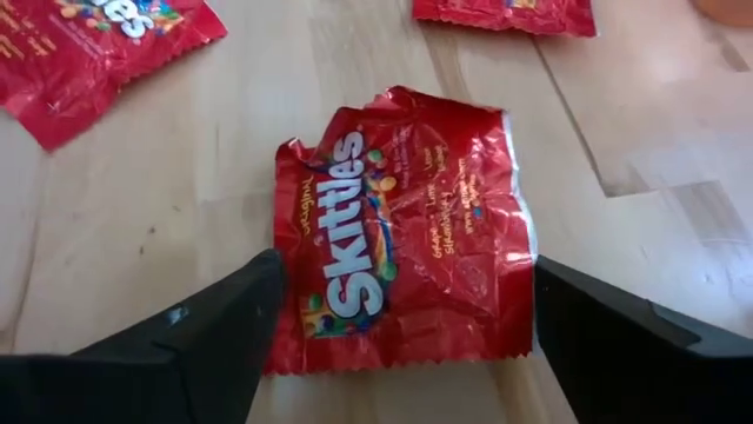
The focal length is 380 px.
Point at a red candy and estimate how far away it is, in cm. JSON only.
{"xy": [406, 230], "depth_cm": 8.3}
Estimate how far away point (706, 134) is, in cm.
11.6
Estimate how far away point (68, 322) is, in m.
0.083
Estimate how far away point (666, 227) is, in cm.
10.4
